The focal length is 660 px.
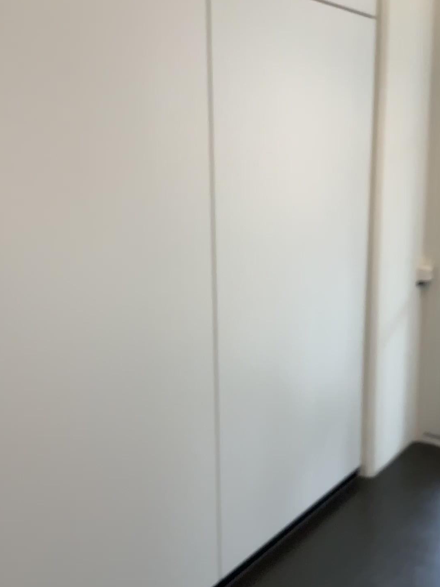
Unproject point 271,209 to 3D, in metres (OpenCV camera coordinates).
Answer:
(0.19, -0.31, 2.42)

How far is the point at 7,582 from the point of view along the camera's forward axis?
1.69m

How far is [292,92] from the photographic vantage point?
2430 millimetres

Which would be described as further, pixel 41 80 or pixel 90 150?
pixel 90 150

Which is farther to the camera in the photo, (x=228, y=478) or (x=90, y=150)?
(x=228, y=478)

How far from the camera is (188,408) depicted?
219cm

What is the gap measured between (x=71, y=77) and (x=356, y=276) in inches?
69.0

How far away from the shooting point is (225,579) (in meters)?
2.48

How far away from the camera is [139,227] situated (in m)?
1.90

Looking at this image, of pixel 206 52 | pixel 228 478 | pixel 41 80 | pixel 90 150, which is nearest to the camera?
pixel 41 80

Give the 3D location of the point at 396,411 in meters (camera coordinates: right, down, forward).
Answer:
(0.93, 0.62, 3.46)

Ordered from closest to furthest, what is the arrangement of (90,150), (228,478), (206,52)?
1. (90,150)
2. (206,52)
3. (228,478)

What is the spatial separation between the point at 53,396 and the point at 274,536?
1422 mm

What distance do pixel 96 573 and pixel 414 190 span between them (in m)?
2.37

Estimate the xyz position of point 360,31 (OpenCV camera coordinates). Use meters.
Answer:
(0.59, -1.10, 2.76)

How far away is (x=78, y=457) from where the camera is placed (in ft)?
6.00

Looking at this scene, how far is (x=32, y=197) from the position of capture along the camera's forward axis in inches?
63.3

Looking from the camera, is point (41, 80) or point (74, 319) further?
point (74, 319)

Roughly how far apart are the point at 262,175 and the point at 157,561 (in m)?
1.35

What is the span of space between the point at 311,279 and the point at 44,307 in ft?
4.30

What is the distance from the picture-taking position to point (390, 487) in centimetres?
319

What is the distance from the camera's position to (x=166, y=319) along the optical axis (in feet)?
6.71

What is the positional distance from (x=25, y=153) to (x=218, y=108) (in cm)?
75
